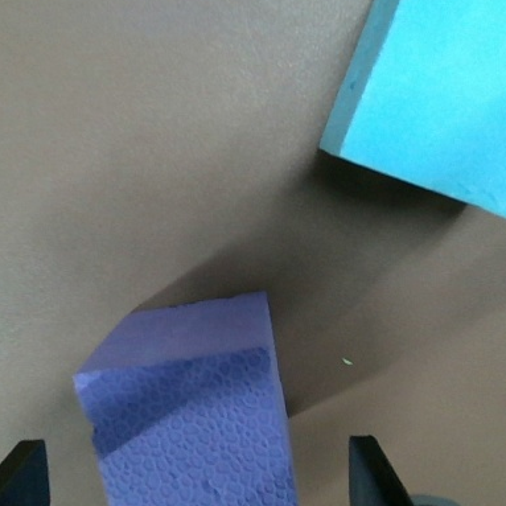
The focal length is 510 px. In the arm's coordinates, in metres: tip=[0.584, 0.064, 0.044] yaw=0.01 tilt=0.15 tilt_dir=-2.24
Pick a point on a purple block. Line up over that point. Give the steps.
Purple block: pixel (181, 393)
Going straight down, the gripper lands at: (199, 443)
Offset right in the image ≈ -0.004 m
Offset up in the image ≈ 0.023 m
Image right, in the arm's axes = (cos(yaw), sin(yaw)) = (cos(0.01), sin(0.01)) = (1.000, 0.010)
Image up, in the arm's axes = (-sin(yaw), cos(yaw)) = (-0.010, 1.000)
Move = offset right × image right + offset up × image up = -0.004 × (1.000, 0.010) + 0.023 × (-0.010, 1.000) = (-0.004, 0.023) m
New position = tip + move = (0.584, 0.064) + (-0.004, 0.023) = (0.580, 0.087) m
Distance to move = √((-0.004)² + 0.023²) = 0.023 m
Lined up already (within 0.02 m)? 0.023 ≥ 0.02, so no
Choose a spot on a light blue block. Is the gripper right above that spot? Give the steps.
Light blue block: pixel (498, 62)
Going straight down, the gripper lands at: (199, 443)
Offset right in the image ≈ 0.077 m
Offset up in the image ≈ 0.113 m
Image right, in the arm's axes = (cos(yaw), sin(yaw)) = (cos(0.01), sin(0.01)) = (1.000, 0.010)
Image up, in the arm's axes = (-sin(yaw), cos(yaw)) = (-0.010, 1.000)
Move = offset right × image right + offset up × image up = 0.077 × (1.000, 0.010) + 0.113 × (-0.010, 1.000) = (0.076, 0.114) m
New position = tip + move = (0.584, 0.064) + (0.076, 0.114) = (0.660, 0.178) m
Distance to move = √(0.076² + 0.114²) = 0.137 m
Lined up (within 0.02 m)? 0.137 ≥ 0.02, so no
